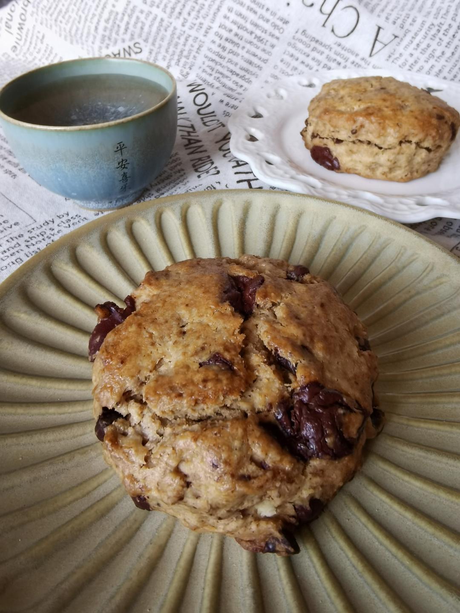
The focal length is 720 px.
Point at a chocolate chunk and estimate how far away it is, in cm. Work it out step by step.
Position in the image: (314, 422)
Edge pixels: (294, 392), (337, 457)
Size in pixels = √((337 - 294)² + (457 - 392)²) = 78 px
True size ≈ 1.9 cm
Distance from the camera = focal length × true size / size in pixels = 720 × 1.9 / 78 = 17.5 cm
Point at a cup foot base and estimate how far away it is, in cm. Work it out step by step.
Position in the image: (109, 202)
Edge pixels: (75, 203), (142, 192)
Size in pixels = √((142 - 75)² + (203 - 192)²) = 68 px
True size ≈ 2.6 cm
Distance from the camera = focal length × true size / size in pixels = 720 × 2.6 / 68 = 27.5 cm
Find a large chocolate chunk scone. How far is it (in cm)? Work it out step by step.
Position in the image: (234, 395)
Edge pixels: (133, 292), (332, 496)
Size in pixels = √((332 - 133)² + (496 - 292)²) = 285 px
True size ≈ 7.2 cm
Distance from the camera = focal length × true size / size in pixels = 720 × 7.2 / 285 = 18.2 cm
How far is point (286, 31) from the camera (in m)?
0.364
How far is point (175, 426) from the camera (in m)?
0.180
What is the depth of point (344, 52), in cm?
36.1
